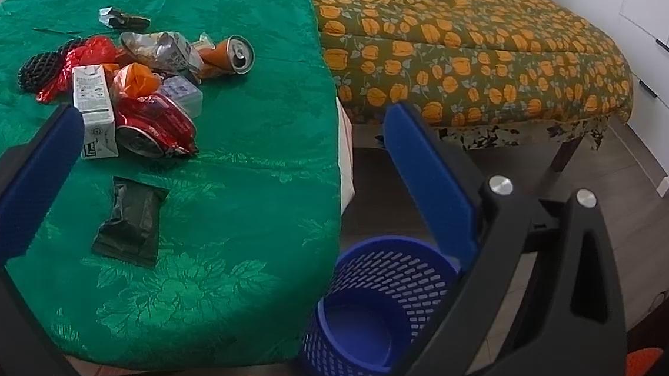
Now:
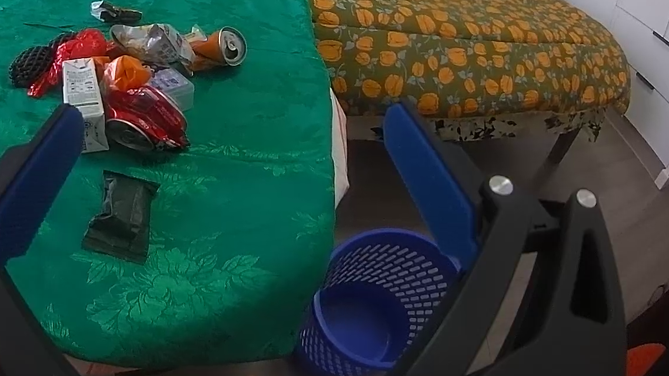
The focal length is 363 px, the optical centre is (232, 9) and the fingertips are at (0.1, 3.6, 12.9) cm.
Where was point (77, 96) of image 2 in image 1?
[87, 103]
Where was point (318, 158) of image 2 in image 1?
[324, 166]
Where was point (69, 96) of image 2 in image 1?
[79, 102]
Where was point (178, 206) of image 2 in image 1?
[186, 212]
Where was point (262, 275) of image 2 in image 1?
[270, 280]
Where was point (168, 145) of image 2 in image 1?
[177, 152]
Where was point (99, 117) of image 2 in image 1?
[109, 124]
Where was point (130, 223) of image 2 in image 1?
[140, 228]
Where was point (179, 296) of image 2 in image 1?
[188, 300]
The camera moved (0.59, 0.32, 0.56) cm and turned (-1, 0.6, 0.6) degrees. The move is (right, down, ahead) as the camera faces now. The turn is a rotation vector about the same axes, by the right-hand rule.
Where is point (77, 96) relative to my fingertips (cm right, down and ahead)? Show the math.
Same point in image 1: (87, 103)
Lens distortion: too large to triangulate
Depth by eye ≈ 33.1 cm
Right of the camera ≈ -15.5 cm
Down from the camera ≈ 8.7 cm
Offset = (right, down, depth) − fingertips = (-15.5, 8.7, 33.1) − (0.1, 3.6, 12.9) = (-15.6, 5.1, 20.2) cm
If I closed now, would that point be between the fingertips? no
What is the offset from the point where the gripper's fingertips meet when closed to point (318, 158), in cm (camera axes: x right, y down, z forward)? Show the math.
Same point in image 1: (324, 166)
Lens distortion: too large to triangulate
Depth by eye ≈ 34.4 cm
Right of the camera ≈ 8.8 cm
Down from the camera ≈ 15.4 cm
Offset = (right, down, depth) − fingertips = (8.8, 15.4, 34.4) − (0.1, 3.6, 12.9) = (8.7, 11.8, 21.5) cm
If I closed now, would that point be between the fingertips? no
